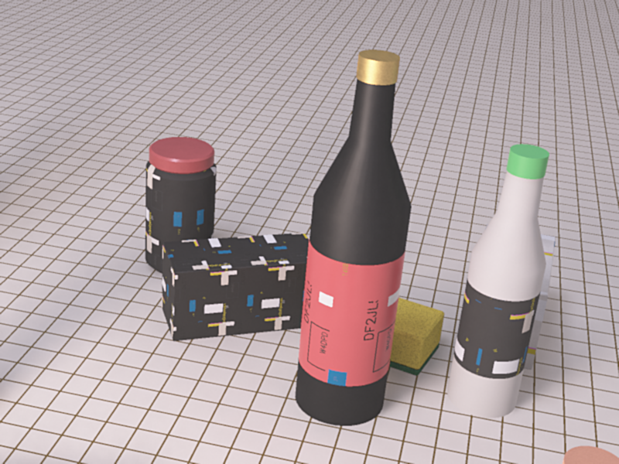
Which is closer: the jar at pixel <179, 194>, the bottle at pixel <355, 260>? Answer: bottle
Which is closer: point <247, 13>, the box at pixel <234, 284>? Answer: box at pixel <234, 284>
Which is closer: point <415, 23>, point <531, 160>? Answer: point <531, 160>
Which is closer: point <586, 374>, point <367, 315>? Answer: point <367, 315>
